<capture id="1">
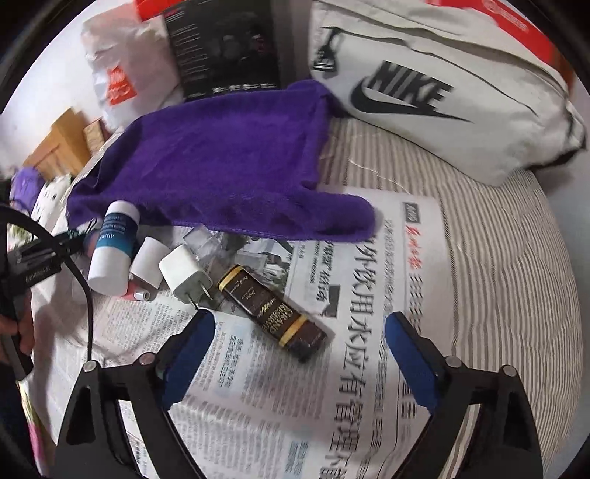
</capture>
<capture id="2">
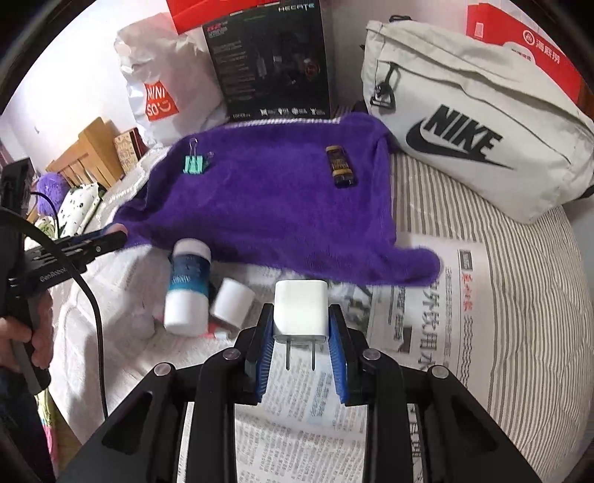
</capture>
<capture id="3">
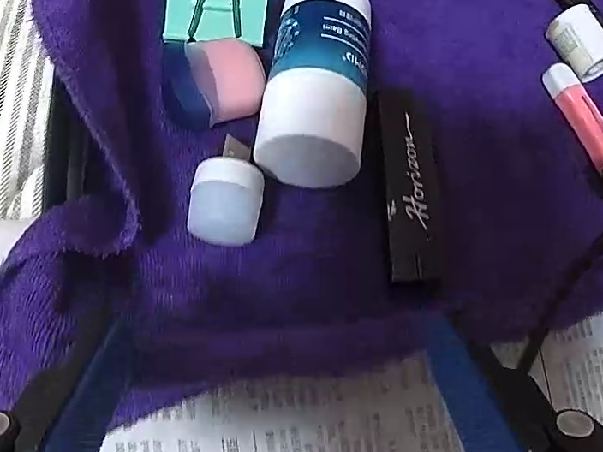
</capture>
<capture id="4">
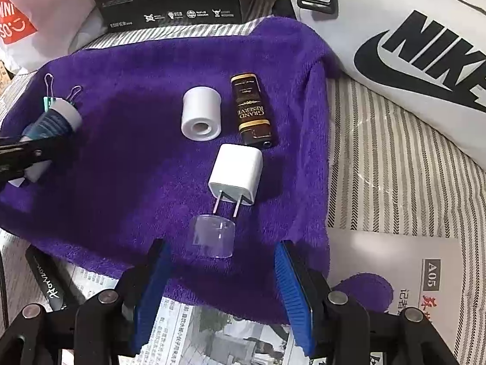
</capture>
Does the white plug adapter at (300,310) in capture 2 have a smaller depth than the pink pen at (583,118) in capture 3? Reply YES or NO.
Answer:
YES.
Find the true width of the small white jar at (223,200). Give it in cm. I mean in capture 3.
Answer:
2.3 cm.
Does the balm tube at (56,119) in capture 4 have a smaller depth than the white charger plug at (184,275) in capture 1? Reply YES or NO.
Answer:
NO.
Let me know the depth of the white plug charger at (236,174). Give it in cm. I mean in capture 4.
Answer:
15.6 cm.
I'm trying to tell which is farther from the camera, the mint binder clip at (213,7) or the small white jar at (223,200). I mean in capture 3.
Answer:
The mint binder clip.
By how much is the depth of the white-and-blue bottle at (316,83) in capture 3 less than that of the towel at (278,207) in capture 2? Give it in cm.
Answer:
7.5 cm.
